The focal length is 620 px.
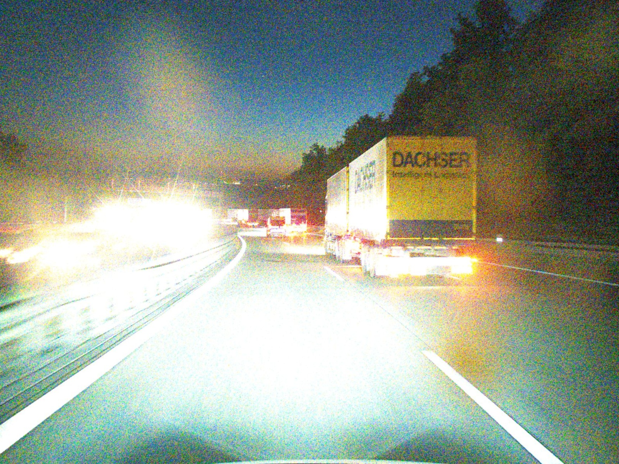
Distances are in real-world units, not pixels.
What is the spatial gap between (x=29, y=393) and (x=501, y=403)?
4260 mm

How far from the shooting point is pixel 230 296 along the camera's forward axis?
47.0 ft

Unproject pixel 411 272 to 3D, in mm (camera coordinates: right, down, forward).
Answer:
(2649, 1016, 16346)

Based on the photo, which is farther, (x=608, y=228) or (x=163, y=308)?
(x=608, y=228)

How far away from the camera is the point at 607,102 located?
4032 centimetres

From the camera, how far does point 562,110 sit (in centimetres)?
4569

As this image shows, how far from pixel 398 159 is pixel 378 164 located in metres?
2.16

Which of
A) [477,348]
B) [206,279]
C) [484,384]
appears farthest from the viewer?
[206,279]

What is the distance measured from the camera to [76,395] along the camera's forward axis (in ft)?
18.9

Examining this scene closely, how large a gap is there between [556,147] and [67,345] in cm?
3647

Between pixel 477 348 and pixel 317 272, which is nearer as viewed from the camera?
pixel 477 348

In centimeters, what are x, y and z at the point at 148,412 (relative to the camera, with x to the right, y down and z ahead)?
(-134, 143, 521)

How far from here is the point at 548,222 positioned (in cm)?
3783

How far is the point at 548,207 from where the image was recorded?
38.6m

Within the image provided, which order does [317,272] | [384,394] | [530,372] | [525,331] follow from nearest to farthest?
[384,394], [530,372], [525,331], [317,272]

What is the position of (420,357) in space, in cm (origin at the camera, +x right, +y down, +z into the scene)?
(133, 144, 750)

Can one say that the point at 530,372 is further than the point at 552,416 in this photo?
Yes

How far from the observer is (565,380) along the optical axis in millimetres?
6471

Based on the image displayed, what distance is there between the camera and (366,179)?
2091cm

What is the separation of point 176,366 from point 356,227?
17994mm

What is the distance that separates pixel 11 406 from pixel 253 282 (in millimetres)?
12976

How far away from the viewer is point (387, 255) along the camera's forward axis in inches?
643

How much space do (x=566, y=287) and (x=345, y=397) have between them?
41.8ft
